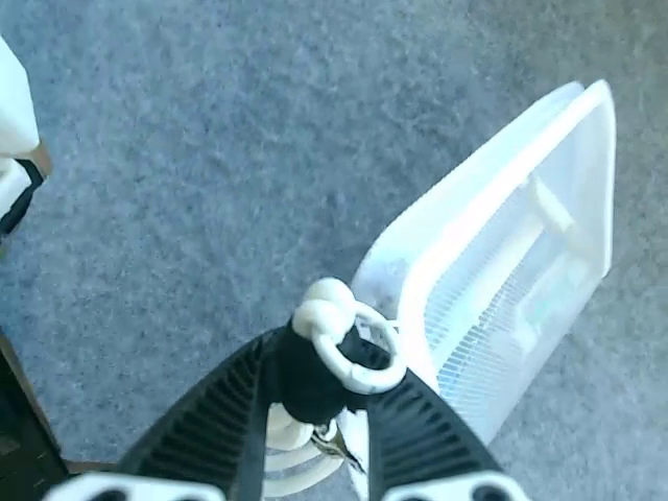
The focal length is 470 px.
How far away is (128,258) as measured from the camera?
240 mm

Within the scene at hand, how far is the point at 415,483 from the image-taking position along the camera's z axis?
0.079m

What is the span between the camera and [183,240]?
24.8cm

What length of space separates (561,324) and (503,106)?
14.8cm

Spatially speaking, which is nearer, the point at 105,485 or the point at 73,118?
the point at 105,485

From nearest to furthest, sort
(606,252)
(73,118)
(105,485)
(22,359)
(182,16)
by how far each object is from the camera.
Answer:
1. (105,485)
2. (22,359)
3. (73,118)
4. (182,16)
5. (606,252)

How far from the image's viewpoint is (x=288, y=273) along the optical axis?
26.0 centimetres

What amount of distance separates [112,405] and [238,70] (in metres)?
0.191

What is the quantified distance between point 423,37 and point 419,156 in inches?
3.25

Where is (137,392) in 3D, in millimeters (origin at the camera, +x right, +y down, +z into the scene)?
(-102, 70, 231)

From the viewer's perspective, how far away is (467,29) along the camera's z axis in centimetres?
32.0

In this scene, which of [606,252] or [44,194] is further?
[606,252]

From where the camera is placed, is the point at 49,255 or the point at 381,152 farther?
the point at 381,152

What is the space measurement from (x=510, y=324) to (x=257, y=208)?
0.551 ft

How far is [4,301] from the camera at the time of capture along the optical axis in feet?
0.728

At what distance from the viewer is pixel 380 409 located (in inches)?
3.82

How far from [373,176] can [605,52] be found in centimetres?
21.6

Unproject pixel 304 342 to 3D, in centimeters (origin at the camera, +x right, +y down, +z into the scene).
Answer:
(-1.0, 2.1, 11.0)

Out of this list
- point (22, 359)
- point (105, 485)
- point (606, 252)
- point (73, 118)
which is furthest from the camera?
point (606, 252)

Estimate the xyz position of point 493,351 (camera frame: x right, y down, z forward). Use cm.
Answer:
(8.8, 6.0, 28.3)

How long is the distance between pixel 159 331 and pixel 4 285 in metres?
0.073

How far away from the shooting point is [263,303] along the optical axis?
25.4 cm

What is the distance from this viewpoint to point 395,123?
0.292m
